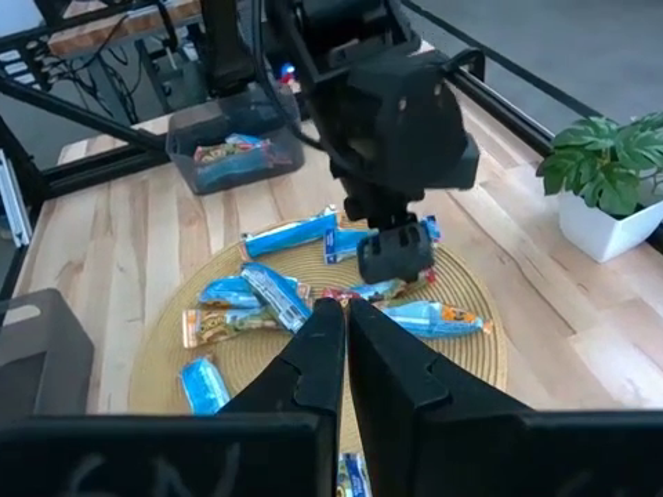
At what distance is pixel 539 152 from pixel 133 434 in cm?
65.0

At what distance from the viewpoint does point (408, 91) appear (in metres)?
0.251

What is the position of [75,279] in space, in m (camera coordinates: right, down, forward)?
(-0.337, 0.041, 0.572)

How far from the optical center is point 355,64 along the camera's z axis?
0.284m

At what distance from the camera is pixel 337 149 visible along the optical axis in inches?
12.95

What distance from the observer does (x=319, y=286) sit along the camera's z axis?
19.44 inches

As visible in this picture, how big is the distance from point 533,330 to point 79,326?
454mm

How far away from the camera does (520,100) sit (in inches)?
88.93

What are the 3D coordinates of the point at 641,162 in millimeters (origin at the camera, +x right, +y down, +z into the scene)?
(250, -70, 372)

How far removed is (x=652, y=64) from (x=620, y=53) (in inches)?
7.34

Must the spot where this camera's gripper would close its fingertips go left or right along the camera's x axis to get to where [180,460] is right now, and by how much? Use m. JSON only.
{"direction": "left", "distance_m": 0.017}

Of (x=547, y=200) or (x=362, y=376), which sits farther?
(x=547, y=200)

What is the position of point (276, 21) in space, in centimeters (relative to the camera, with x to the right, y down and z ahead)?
(-3.6, -14.9, 29.0)

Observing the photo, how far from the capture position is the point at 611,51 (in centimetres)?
245.3

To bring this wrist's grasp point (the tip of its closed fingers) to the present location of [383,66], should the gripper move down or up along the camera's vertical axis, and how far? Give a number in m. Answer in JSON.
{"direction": "up", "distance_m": 0.126}

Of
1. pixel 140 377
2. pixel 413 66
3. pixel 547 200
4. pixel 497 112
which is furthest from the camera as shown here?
pixel 497 112

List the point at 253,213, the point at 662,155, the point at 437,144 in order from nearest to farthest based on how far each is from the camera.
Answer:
1. the point at 437,144
2. the point at 662,155
3. the point at 253,213

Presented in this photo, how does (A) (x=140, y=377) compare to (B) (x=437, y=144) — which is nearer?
(B) (x=437, y=144)

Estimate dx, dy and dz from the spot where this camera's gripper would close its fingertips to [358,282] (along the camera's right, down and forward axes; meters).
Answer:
(0.023, 0.019, 0.379)

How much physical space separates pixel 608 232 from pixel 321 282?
28.1cm

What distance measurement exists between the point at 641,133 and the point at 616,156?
0.032 meters

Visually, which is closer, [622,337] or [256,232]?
[622,337]

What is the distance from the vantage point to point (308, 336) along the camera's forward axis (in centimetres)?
8.3

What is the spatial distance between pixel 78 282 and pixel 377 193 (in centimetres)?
43.1

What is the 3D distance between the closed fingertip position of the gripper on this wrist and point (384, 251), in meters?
0.227

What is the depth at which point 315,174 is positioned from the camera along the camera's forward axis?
2.130 ft

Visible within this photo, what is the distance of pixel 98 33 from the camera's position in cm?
145.4
